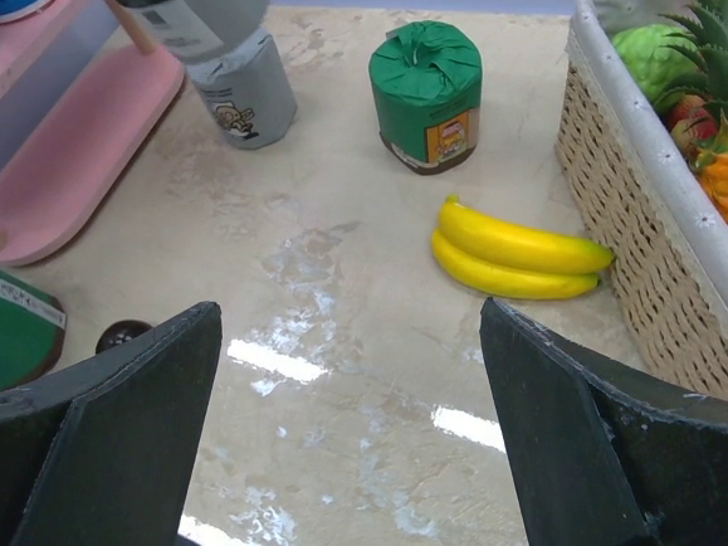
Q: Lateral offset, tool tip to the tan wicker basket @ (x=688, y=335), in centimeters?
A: Right by 22.5 centimeters
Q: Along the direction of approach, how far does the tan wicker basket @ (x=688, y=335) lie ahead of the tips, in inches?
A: 3.3 inches
